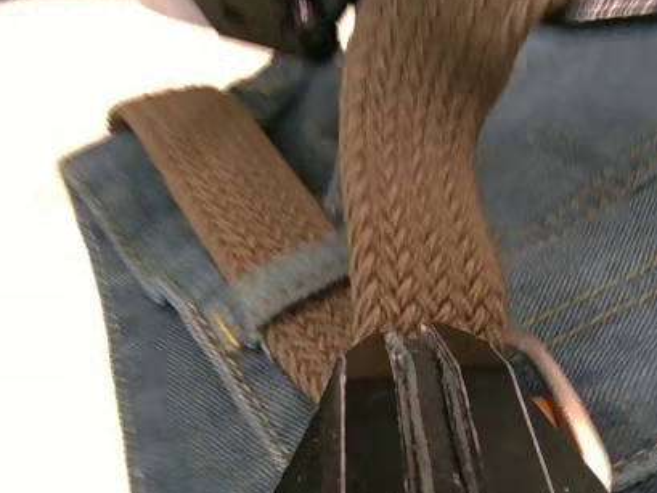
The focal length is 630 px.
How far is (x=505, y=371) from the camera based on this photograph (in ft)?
0.237

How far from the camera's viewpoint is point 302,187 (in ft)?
0.505

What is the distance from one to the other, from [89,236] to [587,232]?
129 mm

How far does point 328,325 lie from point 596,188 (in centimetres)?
7.1

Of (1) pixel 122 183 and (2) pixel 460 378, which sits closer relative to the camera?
(2) pixel 460 378

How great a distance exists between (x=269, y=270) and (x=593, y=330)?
66mm

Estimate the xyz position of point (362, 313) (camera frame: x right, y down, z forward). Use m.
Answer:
(0.005, 0.011, 0.098)

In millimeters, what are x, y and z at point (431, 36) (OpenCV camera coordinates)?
(17, -34, 104)

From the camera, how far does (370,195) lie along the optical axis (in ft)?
0.333

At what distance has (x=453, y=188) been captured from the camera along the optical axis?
0.105m

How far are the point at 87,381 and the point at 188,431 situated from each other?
47mm

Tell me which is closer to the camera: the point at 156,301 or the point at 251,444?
the point at 251,444

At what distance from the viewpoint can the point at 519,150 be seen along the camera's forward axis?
154mm

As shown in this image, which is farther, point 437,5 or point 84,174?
point 84,174

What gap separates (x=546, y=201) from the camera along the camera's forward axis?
0.144m

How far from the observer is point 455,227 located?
0.336ft

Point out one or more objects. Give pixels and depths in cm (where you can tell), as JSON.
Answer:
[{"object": "dark-brown woven braided belt", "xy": [421, 217], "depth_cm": 10.1}, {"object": "silver metal buckle", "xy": [575, 421]}]

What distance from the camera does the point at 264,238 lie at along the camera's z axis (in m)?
0.141
